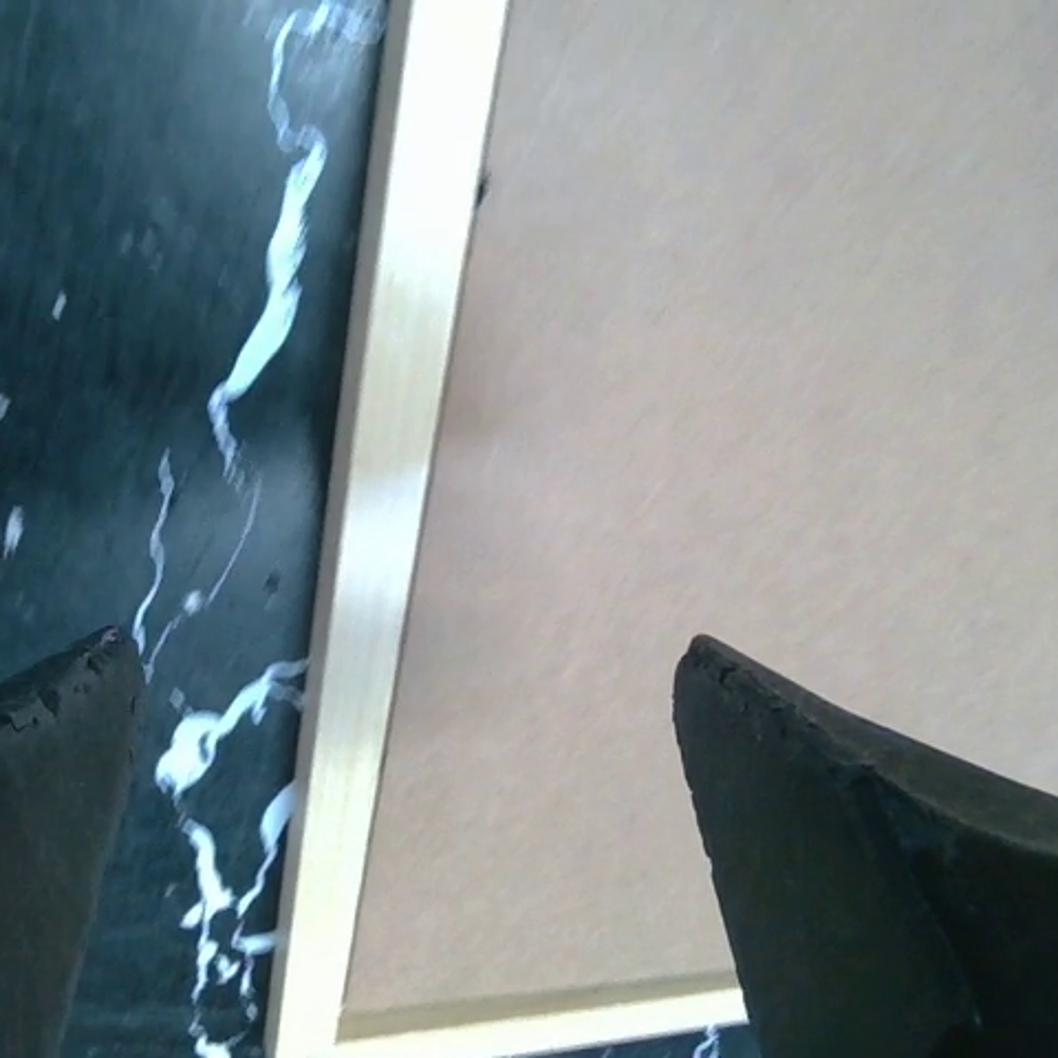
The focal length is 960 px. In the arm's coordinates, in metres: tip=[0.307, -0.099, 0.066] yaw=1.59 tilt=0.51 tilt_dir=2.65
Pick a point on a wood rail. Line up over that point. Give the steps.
Wood rail: at (384, 441)
Spot straight below the gripper: (349, 533)
Offset right in the image ≈ 0.007 m
Offset up in the image ≈ 0.018 m
Image right, in the arm's axes = (cos(yaw), sin(yaw)) = (cos(1.59), sin(1.59)) = (-0.019, 1.000)
Image up, in the arm's axes = (-sin(yaw), cos(yaw)) = (-1.000, -0.019)
Move = offset right * image right + offset up * image up = 0.007 * (-0.019, 1.000) + 0.018 * (-1.000, -0.019) = (-0.018, 0.007) m
Goal = tip + move = (0.307, -0.099) + (-0.018, 0.007) = (0.289, -0.092) m
Length of the move = sqrt((-0.018)^2 + 0.007^2) = 0.019 m
Lined up already (within 0.02 m)? 0.019 < 0.02, so yes
